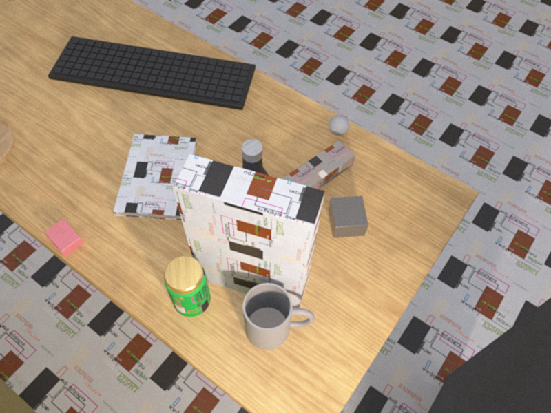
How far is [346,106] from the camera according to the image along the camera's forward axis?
2299 mm

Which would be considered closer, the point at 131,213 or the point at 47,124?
the point at 131,213

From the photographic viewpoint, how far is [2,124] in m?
1.02

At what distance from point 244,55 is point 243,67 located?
1.41 m

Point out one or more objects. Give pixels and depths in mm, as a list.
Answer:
- keyboard [154, 72]: 1103 mm
- ball [339, 124]: 1009 mm
- book [153, 176]: 963 mm
- jar [187, 286]: 745 mm

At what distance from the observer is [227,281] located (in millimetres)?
838

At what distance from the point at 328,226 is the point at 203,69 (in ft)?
1.51

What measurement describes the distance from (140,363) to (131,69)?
3.328 ft

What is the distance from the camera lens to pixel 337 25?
258.7cm

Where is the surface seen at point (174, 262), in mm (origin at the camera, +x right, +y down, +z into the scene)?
(-152, 85, 764)

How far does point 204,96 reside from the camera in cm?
107.4

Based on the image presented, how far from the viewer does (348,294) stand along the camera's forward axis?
862 millimetres

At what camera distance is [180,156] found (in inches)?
38.95

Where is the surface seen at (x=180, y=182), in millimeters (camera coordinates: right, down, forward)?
(-118, -30, 631)

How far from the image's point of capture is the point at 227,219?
2.150 ft

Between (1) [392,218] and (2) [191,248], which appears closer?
(2) [191,248]

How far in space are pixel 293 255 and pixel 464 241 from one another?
145.3 centimetres
